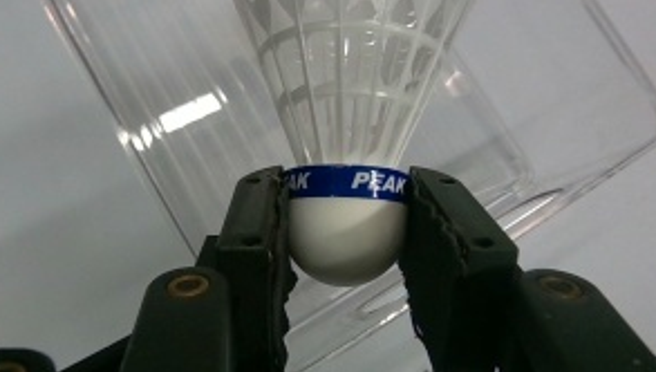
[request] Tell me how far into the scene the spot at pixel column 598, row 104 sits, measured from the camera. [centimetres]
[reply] Its depth is about 25.3 cm.
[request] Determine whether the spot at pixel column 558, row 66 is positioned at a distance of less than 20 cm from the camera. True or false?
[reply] False.
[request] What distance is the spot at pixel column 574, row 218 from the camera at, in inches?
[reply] Approximately 9.4 in.
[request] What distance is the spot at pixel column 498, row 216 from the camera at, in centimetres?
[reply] Close to 23.0 cm.
